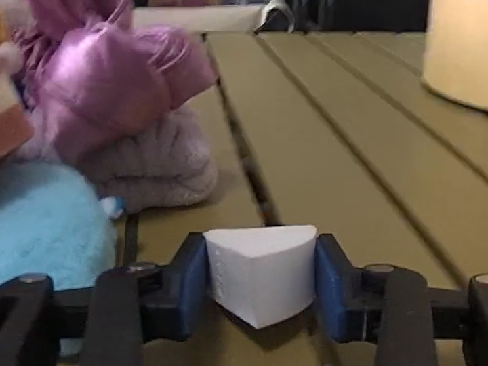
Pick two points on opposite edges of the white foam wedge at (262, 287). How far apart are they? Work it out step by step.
Actual size ≈ 2.6 cm
Edge pixels: (260, 227), (265, 328)
Size in pixels = √((265 − 260)² + (328 − 227)²) = 101 px
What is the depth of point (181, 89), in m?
0.19
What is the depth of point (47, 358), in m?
0.08
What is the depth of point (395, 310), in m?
0.08
